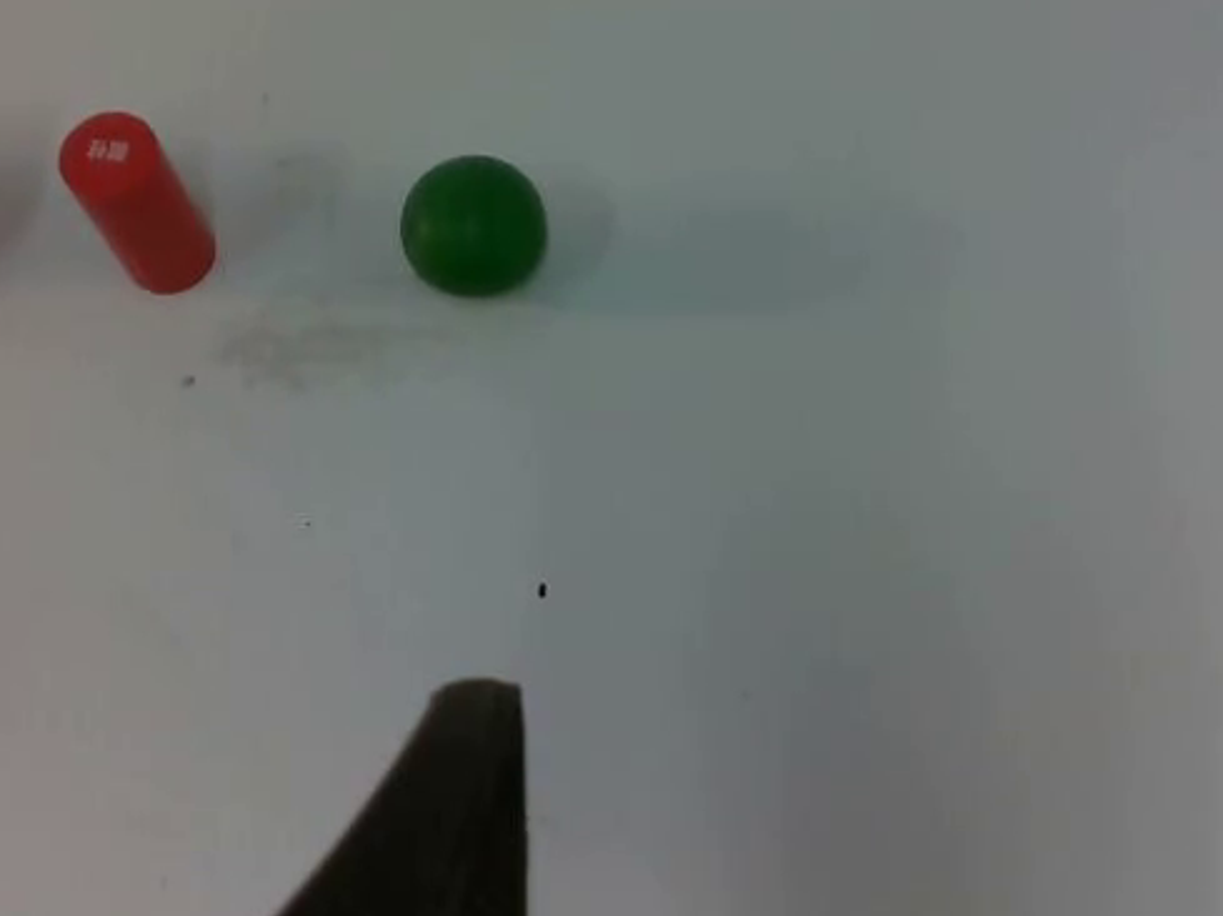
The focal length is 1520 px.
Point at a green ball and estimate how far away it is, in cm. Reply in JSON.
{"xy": [471, 216], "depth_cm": 45.2}
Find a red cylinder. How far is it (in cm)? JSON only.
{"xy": [116, 166], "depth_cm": 44.0}
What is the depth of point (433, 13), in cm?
53.7
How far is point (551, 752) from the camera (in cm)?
41.3
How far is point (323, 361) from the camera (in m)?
0.475
